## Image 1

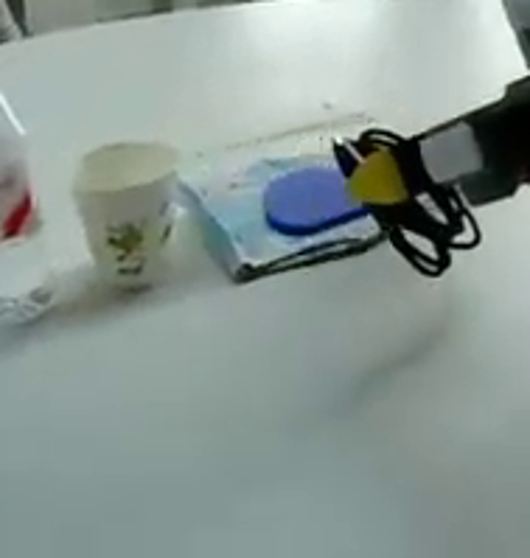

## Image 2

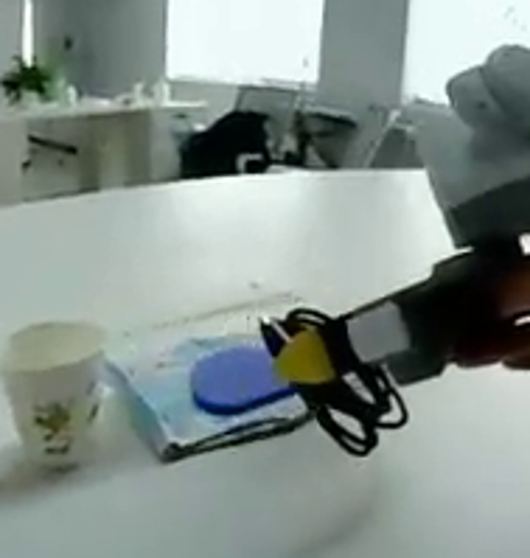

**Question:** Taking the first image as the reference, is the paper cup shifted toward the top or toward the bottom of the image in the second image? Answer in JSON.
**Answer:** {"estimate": "toward the bottom"}

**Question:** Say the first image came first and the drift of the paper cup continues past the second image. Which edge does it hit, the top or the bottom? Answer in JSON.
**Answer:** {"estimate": "the bottom"}

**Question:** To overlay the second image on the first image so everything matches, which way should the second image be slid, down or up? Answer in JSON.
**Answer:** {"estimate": "up"}

